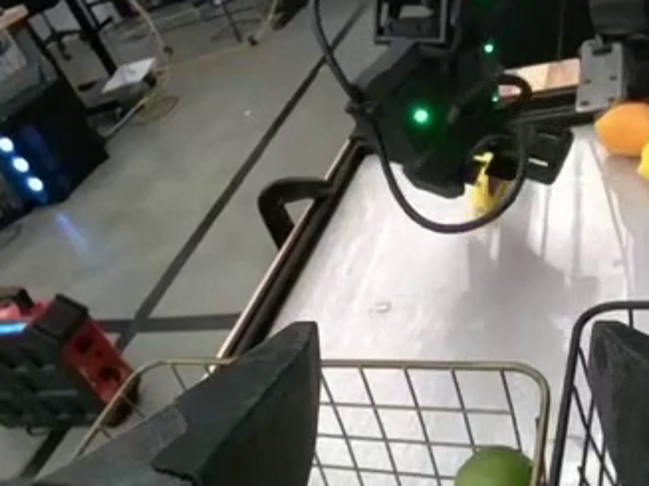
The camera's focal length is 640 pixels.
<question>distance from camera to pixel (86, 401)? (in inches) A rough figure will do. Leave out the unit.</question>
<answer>75</answer>
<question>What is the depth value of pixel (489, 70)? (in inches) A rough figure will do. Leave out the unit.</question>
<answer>19</answer>
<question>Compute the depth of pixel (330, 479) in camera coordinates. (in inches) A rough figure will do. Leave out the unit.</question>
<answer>19</answer>
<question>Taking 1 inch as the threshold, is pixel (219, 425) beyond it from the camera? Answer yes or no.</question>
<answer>yes</answer>
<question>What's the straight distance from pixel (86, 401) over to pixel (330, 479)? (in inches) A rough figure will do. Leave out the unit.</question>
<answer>63</answer>
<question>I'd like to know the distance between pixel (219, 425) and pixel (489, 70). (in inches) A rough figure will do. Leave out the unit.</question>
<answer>18</answer>
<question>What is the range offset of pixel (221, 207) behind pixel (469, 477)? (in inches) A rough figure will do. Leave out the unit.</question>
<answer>99</answer>
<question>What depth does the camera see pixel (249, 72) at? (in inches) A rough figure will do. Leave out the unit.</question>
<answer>165</answer>
